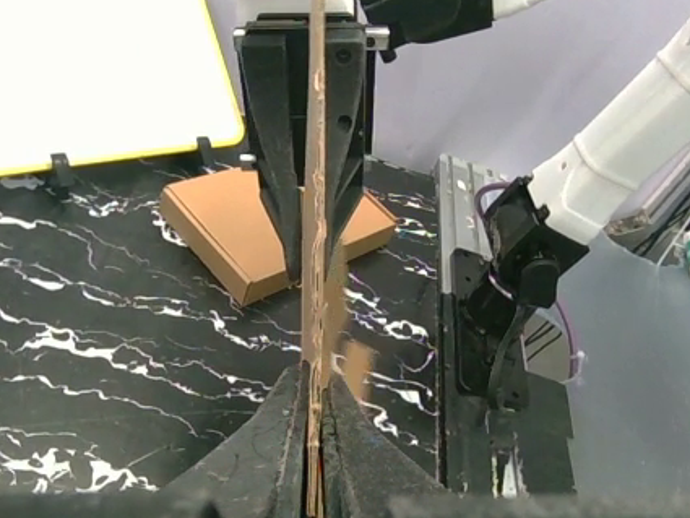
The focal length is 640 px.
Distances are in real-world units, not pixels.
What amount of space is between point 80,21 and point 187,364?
13.78 inches

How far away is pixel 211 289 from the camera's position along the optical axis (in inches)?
21.88

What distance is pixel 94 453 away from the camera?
1.350 feet

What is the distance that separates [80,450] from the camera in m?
0.410

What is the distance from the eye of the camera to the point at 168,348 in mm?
495

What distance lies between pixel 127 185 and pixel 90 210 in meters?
0.054

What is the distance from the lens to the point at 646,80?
0.478 meters

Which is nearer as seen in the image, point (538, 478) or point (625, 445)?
point (538, 478)

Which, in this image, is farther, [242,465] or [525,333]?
[525,333]

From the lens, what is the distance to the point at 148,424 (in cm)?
44.1

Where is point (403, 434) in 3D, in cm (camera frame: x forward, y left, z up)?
(51.1, -4.7, -14.3)

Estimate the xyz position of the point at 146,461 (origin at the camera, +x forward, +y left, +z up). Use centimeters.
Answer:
(42.0, 13.5, -13.8)

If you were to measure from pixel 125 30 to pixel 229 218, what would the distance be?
223 millimetres

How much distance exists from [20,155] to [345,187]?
340mm

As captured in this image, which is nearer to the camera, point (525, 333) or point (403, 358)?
point (403, 358)

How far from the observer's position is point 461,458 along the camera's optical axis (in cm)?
51.3

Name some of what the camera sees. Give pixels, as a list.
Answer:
- cardboard (323, 208)

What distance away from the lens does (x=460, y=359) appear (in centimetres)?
58.8
